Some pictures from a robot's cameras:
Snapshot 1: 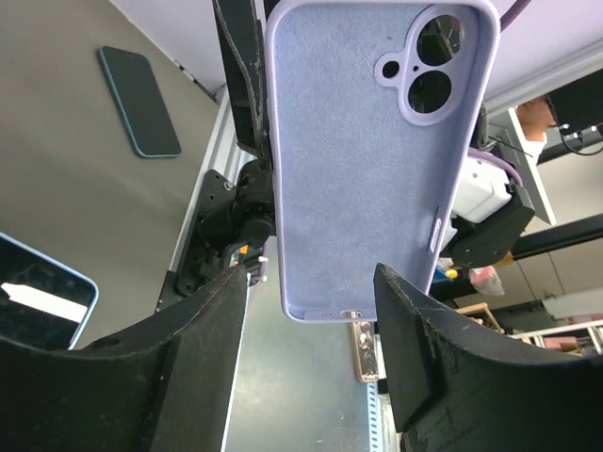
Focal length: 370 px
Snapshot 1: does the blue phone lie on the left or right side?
left
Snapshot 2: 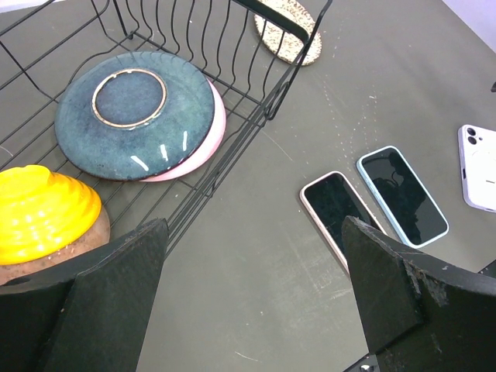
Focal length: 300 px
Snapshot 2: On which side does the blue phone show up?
right
